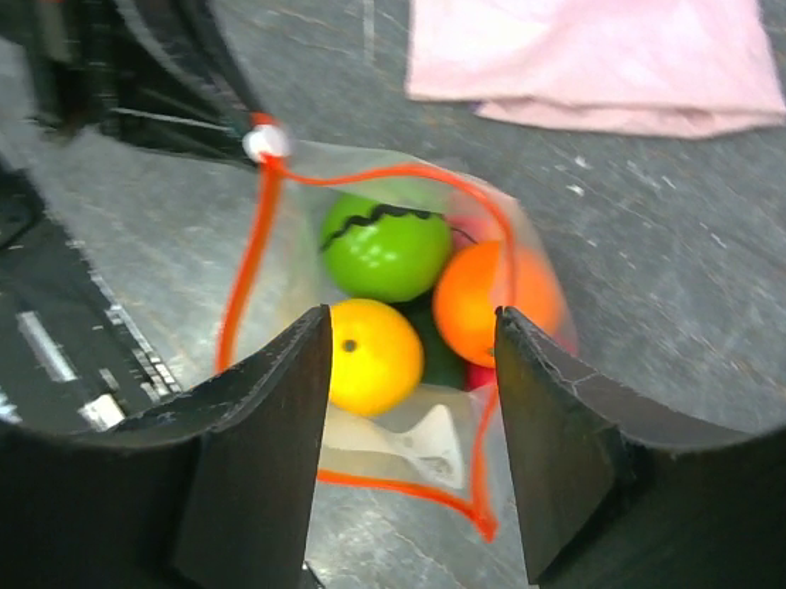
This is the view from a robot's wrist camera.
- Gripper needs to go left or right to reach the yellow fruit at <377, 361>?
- Horizontally, the yellow fruit at <377, 361> is offset from the gripper to the left.
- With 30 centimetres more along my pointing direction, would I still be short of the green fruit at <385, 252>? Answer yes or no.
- No.
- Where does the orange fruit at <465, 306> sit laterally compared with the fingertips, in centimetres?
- Taken left-right from the claw, the orange fruit at <465, 306> is located 2.9 centimetres to the right.
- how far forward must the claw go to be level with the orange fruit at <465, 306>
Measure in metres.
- The gripper's remaining advance to be level with the orange fruit at <465, 306> is 0.099 metres.
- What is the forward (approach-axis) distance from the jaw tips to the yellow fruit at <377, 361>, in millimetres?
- Counting only the direction the gripper points, the yellow fruit at <377, 361> is ahead of the jaw tips by 58 millimetres.
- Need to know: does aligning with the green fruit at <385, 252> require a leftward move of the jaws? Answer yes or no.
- Yes.
